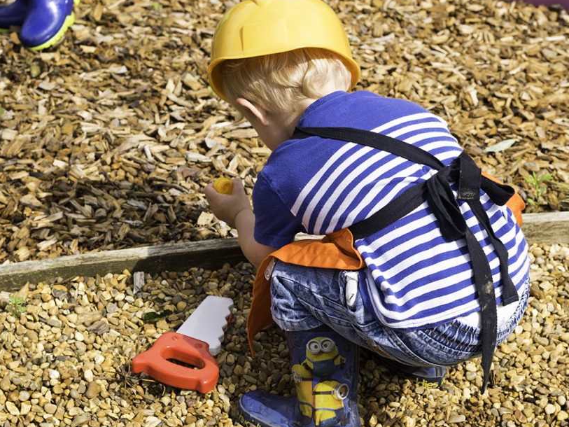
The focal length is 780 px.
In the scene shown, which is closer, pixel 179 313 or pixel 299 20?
pixel 299 20

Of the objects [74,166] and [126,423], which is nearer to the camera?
[126,423]

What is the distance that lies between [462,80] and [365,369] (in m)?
1.92

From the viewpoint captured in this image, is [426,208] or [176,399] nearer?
[426,208]

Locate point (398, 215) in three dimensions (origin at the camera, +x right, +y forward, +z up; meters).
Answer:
(0.31, 2.14, -0.01)

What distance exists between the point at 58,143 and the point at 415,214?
6.72 feet

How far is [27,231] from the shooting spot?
10.6ft

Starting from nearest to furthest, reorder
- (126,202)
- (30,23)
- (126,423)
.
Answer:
(126,423), (126,202), (30,23)

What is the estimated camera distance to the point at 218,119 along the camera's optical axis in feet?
12.5

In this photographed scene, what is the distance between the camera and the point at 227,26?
92.2 inches

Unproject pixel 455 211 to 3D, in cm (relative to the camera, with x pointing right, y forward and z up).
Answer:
(47, 213, 1)

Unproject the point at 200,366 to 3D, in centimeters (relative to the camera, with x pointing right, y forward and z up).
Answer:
(-30, 279, -55)

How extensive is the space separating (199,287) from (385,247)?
1140 mm

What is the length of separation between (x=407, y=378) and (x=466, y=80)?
195 centimetres

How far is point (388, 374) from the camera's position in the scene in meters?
2.79

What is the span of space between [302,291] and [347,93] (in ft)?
2.02

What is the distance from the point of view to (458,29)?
14.7ft

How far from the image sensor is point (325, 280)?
229 centimetres

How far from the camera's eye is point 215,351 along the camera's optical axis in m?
2.81

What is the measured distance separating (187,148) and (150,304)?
921 millimetres

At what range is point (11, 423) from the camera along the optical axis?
256 centimetres

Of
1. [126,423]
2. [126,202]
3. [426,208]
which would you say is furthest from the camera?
[126,202]

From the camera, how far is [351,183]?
7.09ft
